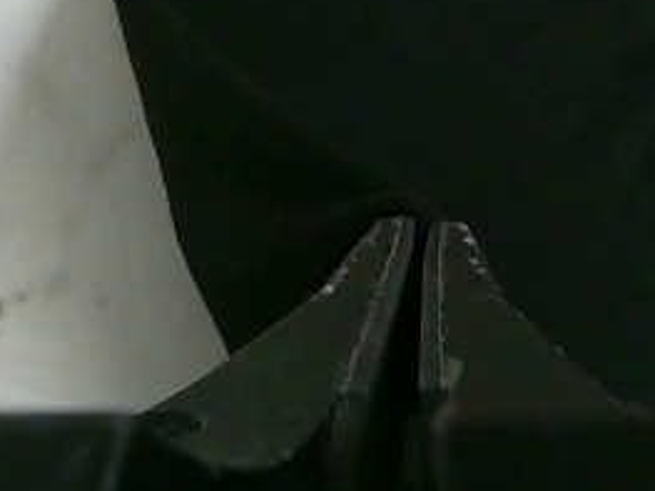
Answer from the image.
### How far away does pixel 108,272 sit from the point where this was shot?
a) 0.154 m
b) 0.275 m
b

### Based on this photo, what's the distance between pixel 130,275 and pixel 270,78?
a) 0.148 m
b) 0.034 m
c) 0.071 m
c

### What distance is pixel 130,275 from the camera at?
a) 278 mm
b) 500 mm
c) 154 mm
a

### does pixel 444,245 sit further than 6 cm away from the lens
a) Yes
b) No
a

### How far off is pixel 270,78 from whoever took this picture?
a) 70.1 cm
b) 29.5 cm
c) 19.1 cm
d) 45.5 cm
b

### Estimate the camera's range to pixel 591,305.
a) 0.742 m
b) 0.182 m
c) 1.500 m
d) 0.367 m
d

